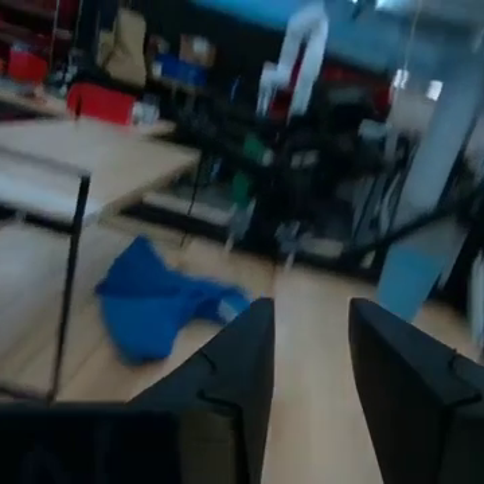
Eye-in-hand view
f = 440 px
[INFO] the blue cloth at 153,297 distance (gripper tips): 0.404 m
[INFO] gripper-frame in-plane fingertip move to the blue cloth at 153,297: left: 0.146 m, down: 0.164 m
